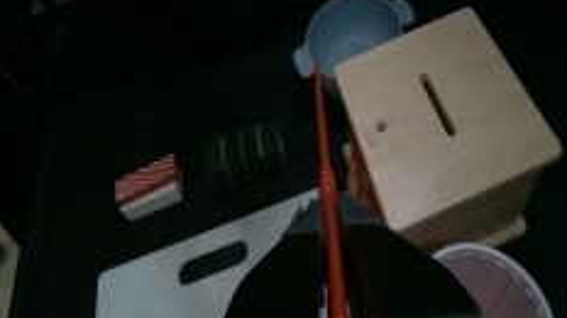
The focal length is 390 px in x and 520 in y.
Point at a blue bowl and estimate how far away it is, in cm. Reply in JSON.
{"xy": [360, 25], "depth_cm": 51.6}
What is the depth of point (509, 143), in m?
0.319
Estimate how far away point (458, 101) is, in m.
0.344
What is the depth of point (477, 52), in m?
0.364
